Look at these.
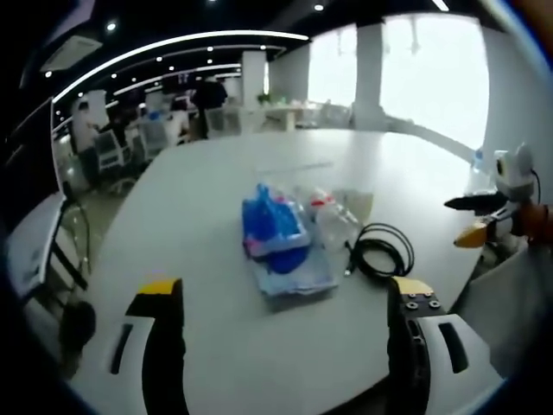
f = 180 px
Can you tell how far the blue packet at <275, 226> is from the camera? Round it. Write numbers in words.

eleven inches

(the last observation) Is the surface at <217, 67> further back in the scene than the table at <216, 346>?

yes

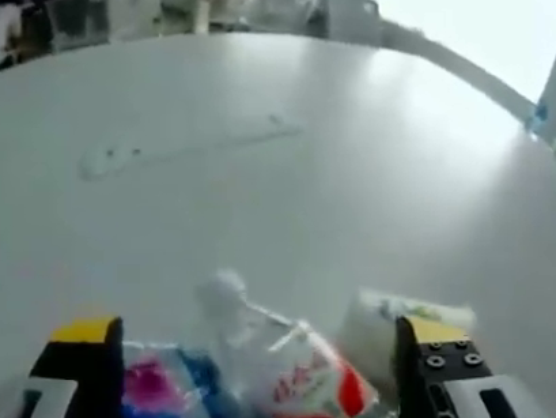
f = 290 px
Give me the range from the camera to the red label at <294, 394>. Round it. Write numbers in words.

four inches

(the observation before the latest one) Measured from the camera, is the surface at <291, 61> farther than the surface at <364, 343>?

yes

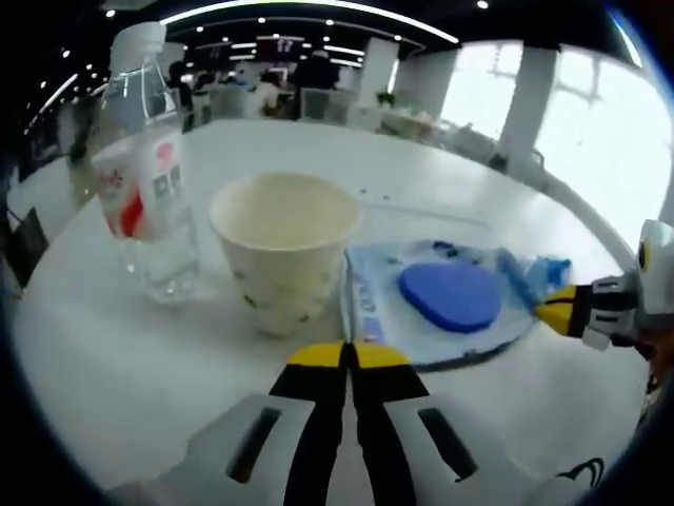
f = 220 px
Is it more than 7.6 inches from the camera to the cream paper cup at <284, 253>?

no

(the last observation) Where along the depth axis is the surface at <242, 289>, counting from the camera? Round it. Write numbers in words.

four inches

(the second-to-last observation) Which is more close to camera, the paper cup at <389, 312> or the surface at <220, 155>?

the paper cup at <389, 312>

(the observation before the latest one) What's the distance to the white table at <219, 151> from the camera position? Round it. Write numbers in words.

twelve inches

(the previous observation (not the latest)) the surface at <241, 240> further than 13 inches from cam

no

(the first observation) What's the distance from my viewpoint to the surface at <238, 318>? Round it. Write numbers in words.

eight inches

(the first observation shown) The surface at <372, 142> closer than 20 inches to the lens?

no

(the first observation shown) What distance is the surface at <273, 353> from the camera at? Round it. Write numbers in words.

six inches

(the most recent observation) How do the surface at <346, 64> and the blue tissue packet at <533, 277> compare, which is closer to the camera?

the blue tissue packet at <533, 277>

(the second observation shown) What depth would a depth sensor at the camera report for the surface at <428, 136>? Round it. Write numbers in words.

twenty inches

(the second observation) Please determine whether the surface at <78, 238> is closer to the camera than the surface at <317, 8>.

yes

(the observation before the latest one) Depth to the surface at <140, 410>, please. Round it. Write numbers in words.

four inches

